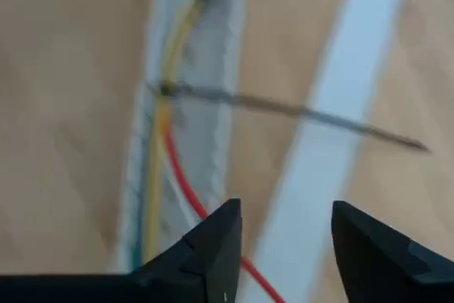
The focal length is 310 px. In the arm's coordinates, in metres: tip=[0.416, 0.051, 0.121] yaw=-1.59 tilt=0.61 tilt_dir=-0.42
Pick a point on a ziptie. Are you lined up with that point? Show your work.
Ziptie: pixel (291, 109)
Going straight down, the gripper lands at: (224, 218)
Gap right in the image ≈ 0.054 m
Gap up in the image ≈ 0.091 m
Image right, in the arm's axes = (cos(yaw), sin(yaw)) = (cos(-1.59), sin(-1.59)) = (-0.019, -1.000)
Image up, in the arm's axes = (-sin(yaw), cos(yaw)) = (1.000, -0.019)
Move = gap right × image right + gap up × image up = 0.054 × (-0.019, -1.000) + 0.091 × (1.000, -0.019) = (0.090, -0.056) m
Goal = tip + move = (0.416, 0.051) + (0.090, -0.056) = (0.506, -0.005) m
Distance to move = √(0.090² + (-0.056)²) = 0.106 m
Lined up (within 0.02 m)? 0.106 ≥ 0.02, so no
